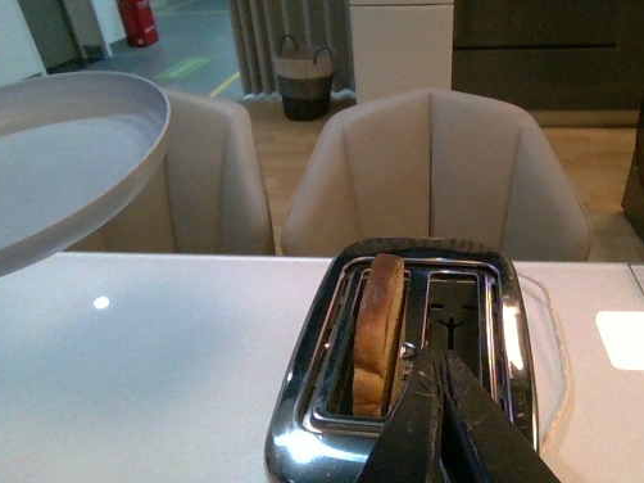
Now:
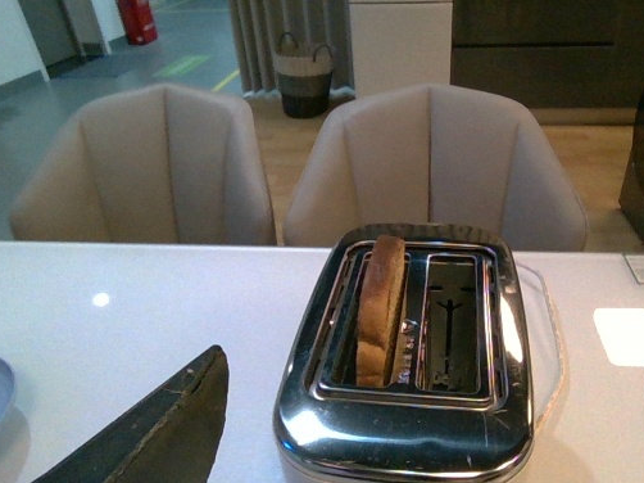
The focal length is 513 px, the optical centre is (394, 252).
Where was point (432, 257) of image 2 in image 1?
[433, 275]
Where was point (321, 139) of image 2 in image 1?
[320, 145]
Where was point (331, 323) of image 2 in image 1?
[327, 346]
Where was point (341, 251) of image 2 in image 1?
[339, 267]
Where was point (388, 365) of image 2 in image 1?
[386, 392]
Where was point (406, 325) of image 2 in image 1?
[405, 349]
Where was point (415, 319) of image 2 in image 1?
[414, 341]
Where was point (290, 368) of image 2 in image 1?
[283, 394]
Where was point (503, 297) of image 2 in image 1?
[506, 318]
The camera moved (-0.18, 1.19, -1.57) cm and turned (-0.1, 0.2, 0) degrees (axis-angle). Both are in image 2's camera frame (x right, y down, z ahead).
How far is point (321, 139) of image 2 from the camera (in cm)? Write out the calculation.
Match in image 1: (320, 145)
Lens distortion: small
With the camera's turn undone = (320, 145) rotated by (0.1, -0.2, 0) degrees = (318, 144)
Parallax in y = 144 - 139 = 5 px, too small to triangulate
Depth by eye ≈ 86.0 cm
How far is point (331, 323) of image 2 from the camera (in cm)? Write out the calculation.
Match in image 1: (327, 346)
Lens distortion: small
With the camera's turn undone = (327, 346) rotated by (0.1, -0.2, 0) degrees = (325, 345)
Parallax in y = 345 - 323 = 22 px
Pixels from centre = 345 - 252 = 93 px
Depth = (focal length · move down - pixels from centre · move ahead) / parallax = (513 · 1.19 - 93 · (-1.57)) / 22 = (610.47 - (-146.01)) / 22 = 756.48 / 22 = 34.4 cm
